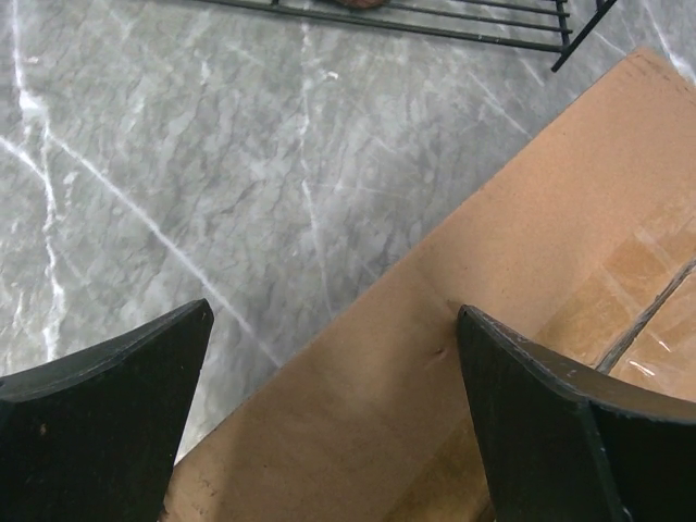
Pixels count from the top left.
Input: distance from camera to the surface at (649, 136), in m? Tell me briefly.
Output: The surface at (649, 136) is at a depth of 0.178 metres.
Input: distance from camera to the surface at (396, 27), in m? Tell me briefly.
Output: The surface at (396, 27) is at a depth of 0.302 metres.
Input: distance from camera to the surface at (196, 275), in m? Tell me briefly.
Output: The surface at (196, 275) is at a depth of 0.239 metres.
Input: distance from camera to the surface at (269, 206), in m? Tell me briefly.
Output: The surface at (269, 206) is at a depth of 0.257 metres.
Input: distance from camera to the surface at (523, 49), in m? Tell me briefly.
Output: The surface at (523, 49) is at a depth of 0.320 metres.
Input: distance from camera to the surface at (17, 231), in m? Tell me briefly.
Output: The surface at (17, 231) is at a depth of 0.231 metres.
